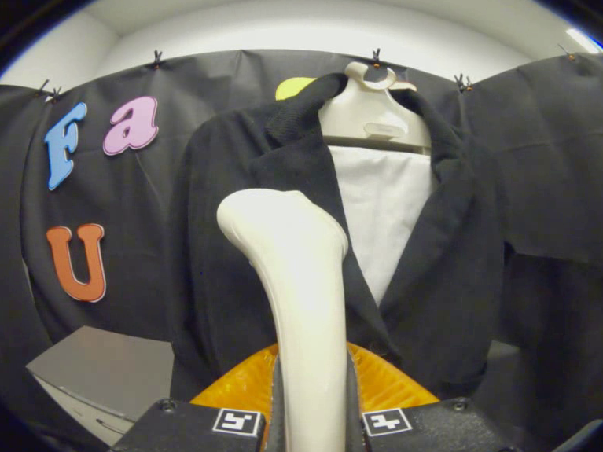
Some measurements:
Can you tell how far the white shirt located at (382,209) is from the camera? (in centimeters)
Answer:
Approximately 23.7cm
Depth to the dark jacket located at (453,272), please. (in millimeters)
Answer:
Approximately 224mm
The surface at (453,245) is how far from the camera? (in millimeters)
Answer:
Approximately 224mm
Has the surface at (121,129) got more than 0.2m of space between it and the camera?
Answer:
Yes
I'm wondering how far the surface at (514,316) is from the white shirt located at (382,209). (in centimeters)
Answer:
Approximately 82.4cm
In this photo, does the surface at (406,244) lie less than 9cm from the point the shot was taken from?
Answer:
No
